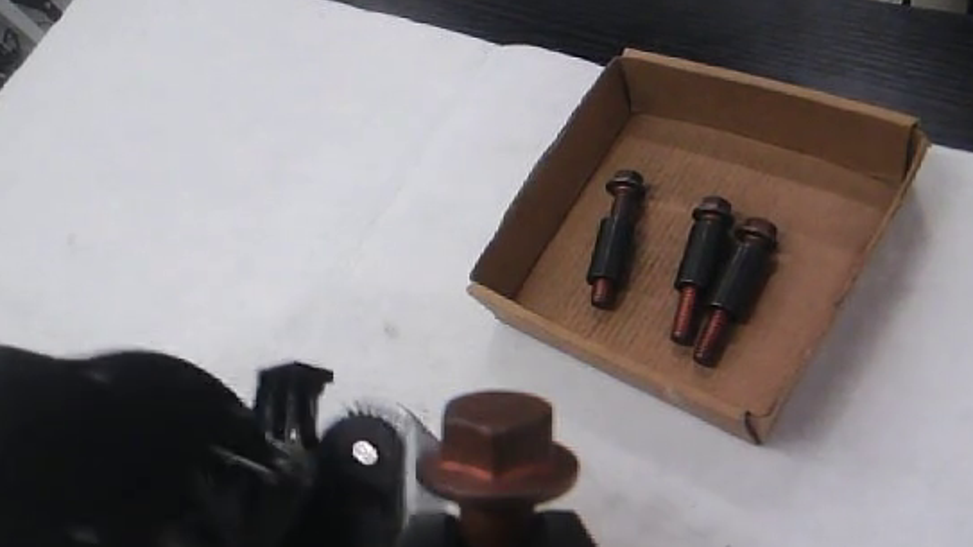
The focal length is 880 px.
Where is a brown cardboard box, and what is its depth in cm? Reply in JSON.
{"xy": [819, 164], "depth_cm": 42.9}
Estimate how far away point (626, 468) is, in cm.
40.2
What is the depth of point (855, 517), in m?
0.360
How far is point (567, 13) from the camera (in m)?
0.538
